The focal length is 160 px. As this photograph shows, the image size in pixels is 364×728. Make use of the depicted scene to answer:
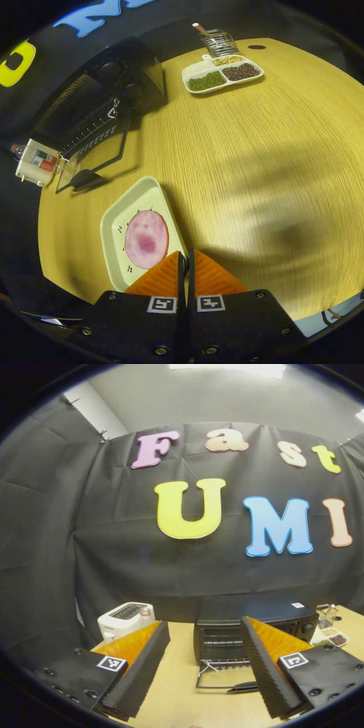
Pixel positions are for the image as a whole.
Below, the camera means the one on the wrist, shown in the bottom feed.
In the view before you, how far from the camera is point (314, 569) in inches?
23.72

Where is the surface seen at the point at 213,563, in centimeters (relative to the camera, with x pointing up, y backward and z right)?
(-8.9, -71.3, 14.1)

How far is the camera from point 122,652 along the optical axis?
3.21 inches

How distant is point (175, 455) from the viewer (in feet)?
2.746

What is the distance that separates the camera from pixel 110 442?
36.68 inches

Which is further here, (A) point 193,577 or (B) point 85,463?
(B) point 85,463

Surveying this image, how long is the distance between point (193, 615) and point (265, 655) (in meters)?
0.716

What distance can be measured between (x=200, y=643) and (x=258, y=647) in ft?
1.212

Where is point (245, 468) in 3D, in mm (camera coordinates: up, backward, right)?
(489, -743, 334)

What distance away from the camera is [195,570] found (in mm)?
724

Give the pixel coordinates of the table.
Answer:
(179, 687)

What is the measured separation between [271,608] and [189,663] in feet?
1.106

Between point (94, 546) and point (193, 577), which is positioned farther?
point (94, 546)

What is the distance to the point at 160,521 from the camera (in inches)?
30.38

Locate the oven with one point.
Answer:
(253,617)

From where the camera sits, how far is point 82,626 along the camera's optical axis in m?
0.750

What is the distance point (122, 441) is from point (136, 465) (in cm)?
35.0

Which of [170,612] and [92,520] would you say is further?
[92,520]

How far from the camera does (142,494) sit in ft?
2.690
